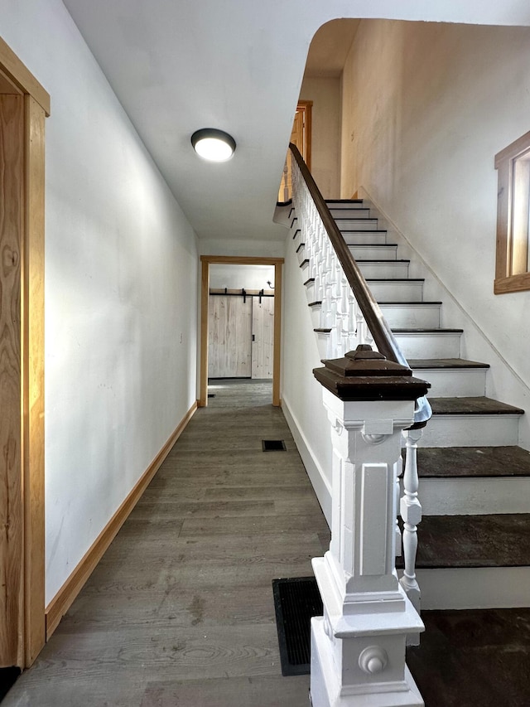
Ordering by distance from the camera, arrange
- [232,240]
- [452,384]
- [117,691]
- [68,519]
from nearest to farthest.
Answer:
[117,691] → [68,519] → [452,384] → [232,240]

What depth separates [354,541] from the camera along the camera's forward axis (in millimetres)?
734

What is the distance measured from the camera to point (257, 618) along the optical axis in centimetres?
132

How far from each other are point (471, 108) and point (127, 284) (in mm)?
2417

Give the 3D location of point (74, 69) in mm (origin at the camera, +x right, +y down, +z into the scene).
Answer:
(-770, -1150, 1361)

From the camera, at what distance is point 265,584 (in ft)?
4.88

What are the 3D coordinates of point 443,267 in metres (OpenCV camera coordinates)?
(1.30, -0.63, 2.45)

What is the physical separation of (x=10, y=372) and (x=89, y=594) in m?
1.03

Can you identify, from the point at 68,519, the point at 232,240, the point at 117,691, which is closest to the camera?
the point at 117,691

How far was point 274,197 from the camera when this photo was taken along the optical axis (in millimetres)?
3104

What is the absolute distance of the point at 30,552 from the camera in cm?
112

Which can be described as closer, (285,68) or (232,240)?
(285,68)

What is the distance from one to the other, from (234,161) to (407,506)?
2361mm

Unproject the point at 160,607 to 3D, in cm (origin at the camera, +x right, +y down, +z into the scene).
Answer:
(-43, 103, 137)

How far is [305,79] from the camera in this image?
5469 mm

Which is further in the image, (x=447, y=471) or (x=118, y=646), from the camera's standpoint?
(x=447, y=471)

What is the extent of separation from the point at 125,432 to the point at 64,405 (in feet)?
2.35

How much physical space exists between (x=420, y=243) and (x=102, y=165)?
2.36 meters

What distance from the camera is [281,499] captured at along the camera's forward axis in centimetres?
221

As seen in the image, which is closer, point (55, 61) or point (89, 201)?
point (55, 61)

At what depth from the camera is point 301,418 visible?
3.11 metres

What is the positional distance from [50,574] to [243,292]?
614cm

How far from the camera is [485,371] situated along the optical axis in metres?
1.96
